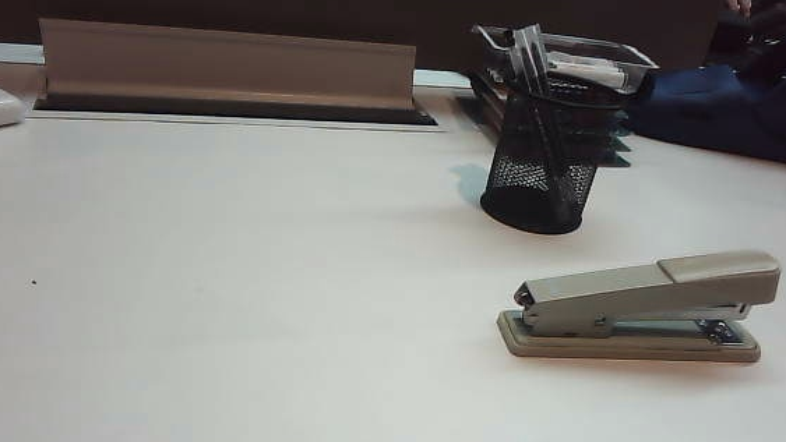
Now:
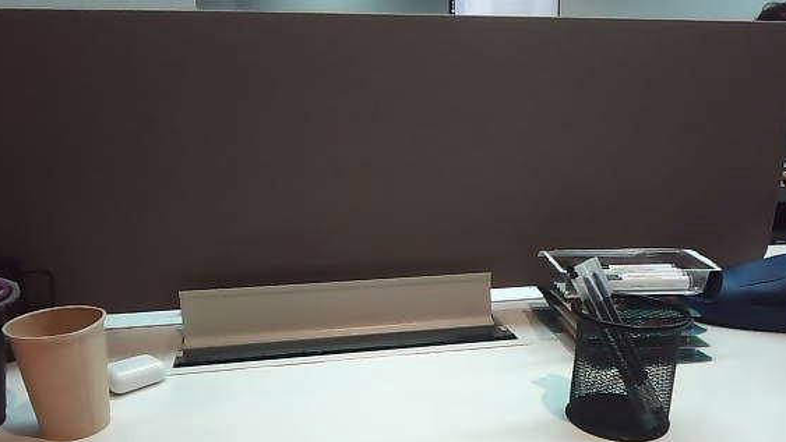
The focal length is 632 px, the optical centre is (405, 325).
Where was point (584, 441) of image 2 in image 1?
[496, 230]
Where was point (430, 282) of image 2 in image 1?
[347, 49]
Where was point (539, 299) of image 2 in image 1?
[465, 88]
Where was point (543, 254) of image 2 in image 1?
[478, 30]
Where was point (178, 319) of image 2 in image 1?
[40, 59]
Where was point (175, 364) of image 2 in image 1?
[35, 106]
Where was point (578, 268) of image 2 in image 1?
[516, 34]
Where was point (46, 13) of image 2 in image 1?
out of view
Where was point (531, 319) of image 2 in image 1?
[454, 109]
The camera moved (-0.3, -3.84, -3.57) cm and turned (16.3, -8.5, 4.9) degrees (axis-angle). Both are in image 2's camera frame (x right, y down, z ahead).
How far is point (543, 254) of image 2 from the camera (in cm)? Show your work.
Match in image 1: (478, 30)
Lens distortion: small
Corrected for the turn = (478, 30) rotated by (-16.3, 8.5, -4.9) degrees = (548, 215)
Parallax in y = 215 − 254 = -39 px
Pixels from centre = 215 − 325 = -110 px
Depth = (focal length × move down − pixels from centre × move ahead) / parallax = (632 × (-3.84) − (-110) × (-3.57)) / (-39) = (-2426.88 − 392.7) / (-39) = -2819.58 / (-39) = 72.3 cm
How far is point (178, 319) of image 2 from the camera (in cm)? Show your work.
Match in image 1: (40, 59)
Lens distortion: small
Corrected for the turn = (40, 59) rotated by (-16.3, 8.5, -4.9) degrees = (164, 287)
Parallax in y = 287 − 319 = -32 px
Pixels from centre = 287 − 325 = -38 px
Depth = (focal length × move down − pixels from centre × move ahead) / parallax = (632 × (-3.84) − (-38) × (-3.57)) / (-32) = (-2426.88 − 135.66) / (-32) = -2562.54 / (-32) = 80.1 cm
